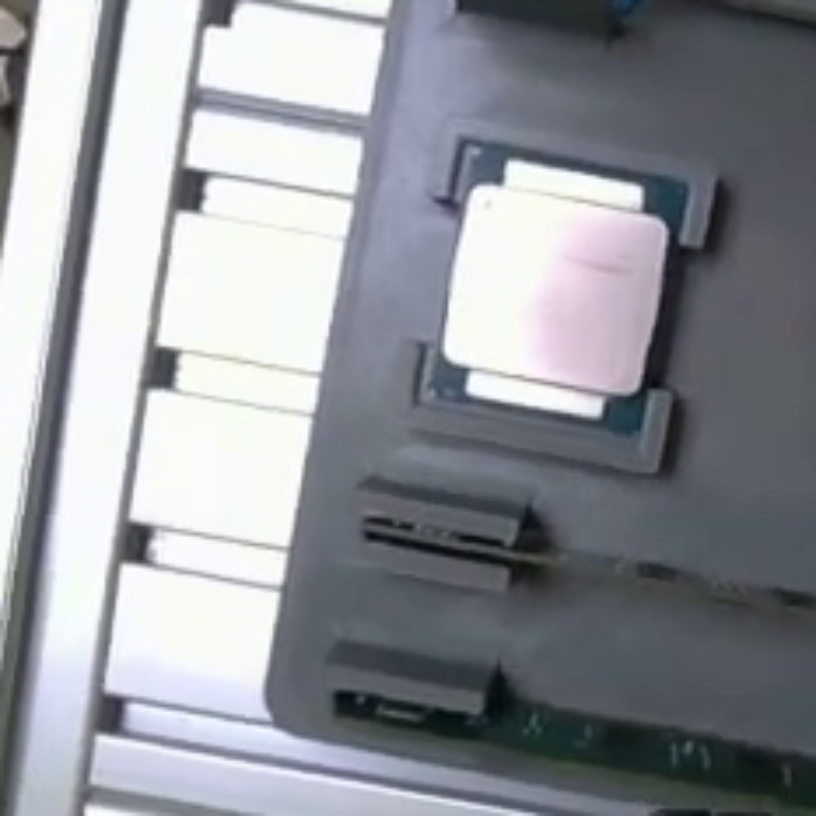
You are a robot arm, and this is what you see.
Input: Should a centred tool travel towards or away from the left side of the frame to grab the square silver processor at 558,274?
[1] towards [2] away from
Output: [2] away from
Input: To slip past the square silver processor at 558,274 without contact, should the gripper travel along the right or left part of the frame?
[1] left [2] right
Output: [1] left
